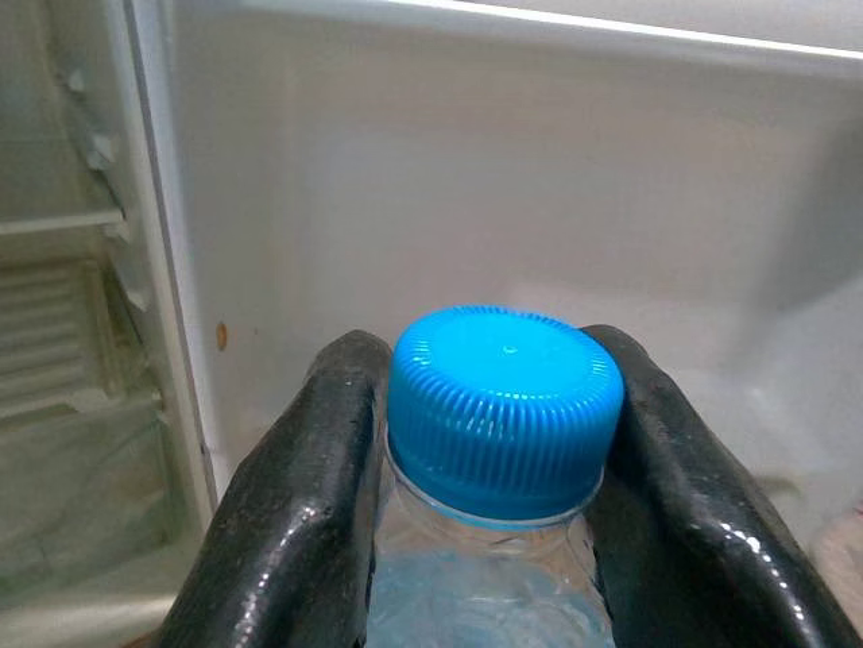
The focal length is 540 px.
<question>Width of the blue ribbed cap please. Give it in cm. Leave out the unit.</question>
<answer>2.8</answer>
<question>Which one is closer to the lens, the blue ribbed cap or the fridge, in this image?</question>
<answer>blue ribbed cap</answer>
<question>how far the fridge at (244, 181) from the blue ribbed cap at (507, 397)
Give it in cm. Leave out the unit.</question>
<answer>18.1</answer>
